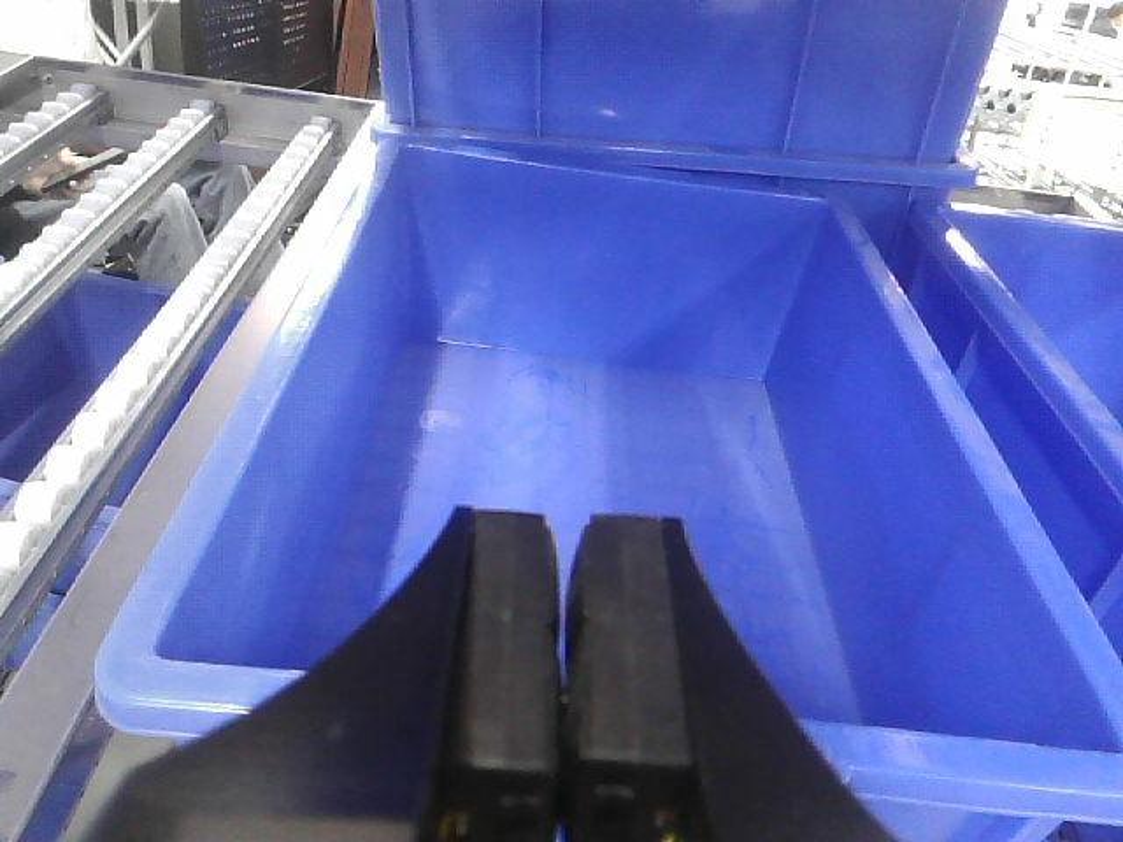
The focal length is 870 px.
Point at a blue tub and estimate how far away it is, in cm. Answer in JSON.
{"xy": [564, 342], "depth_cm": 71.9}
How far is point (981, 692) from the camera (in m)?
0.370
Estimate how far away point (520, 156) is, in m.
0.649
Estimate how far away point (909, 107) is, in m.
0.642
